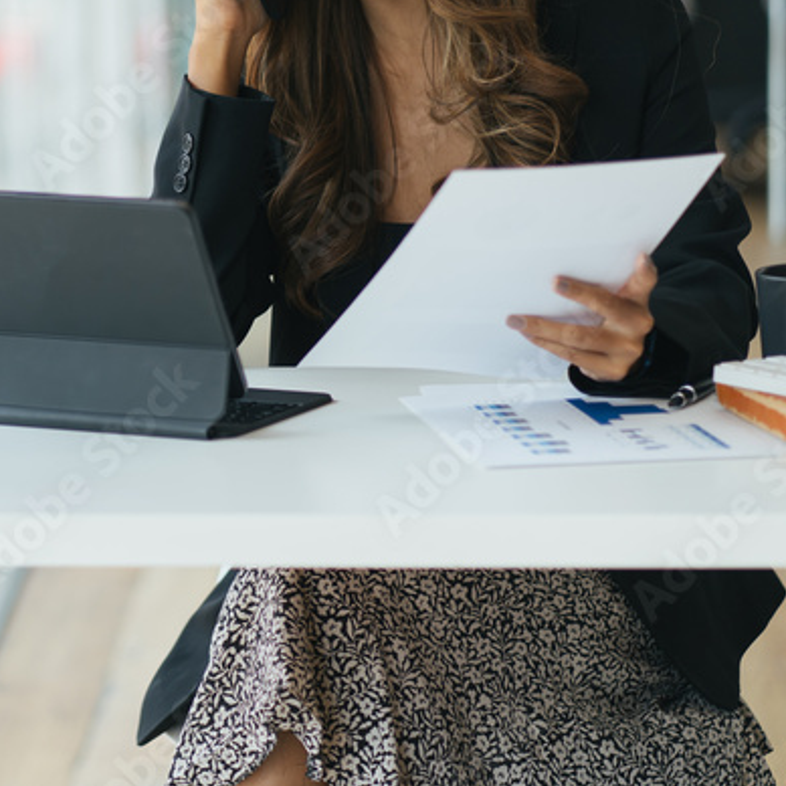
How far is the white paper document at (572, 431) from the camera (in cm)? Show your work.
Endpoints: (403, 399), (785, 450)
Real size ≈ 31.9 cm
Apparent size = √((785 − 403)² + (450 − 399)²) = 385 px
Focal length ≈ 5840 px
Distance from the camera = focal length × real size / apparent size = 5840 × 31.9 / 385 = 483.9 cm
